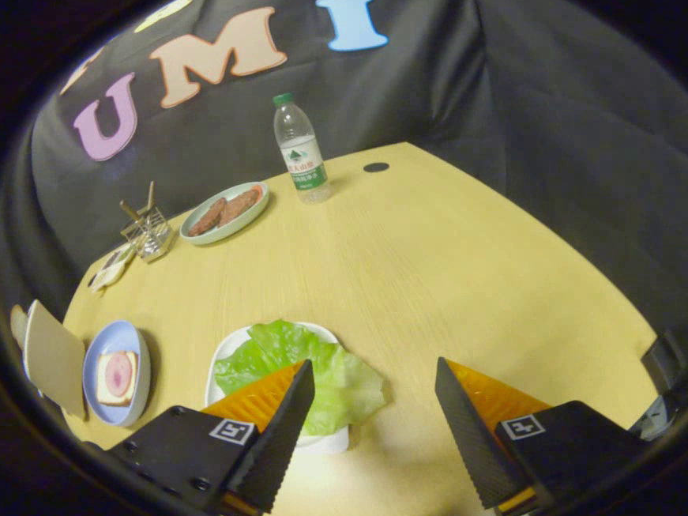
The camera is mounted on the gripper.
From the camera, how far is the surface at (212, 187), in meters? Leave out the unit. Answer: 0.728
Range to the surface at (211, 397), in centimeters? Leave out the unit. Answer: 19.8
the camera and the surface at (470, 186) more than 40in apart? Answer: No
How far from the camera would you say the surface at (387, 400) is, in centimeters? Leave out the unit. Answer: 18.1
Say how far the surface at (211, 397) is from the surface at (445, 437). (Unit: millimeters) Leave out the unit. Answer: 218
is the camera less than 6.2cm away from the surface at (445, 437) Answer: No
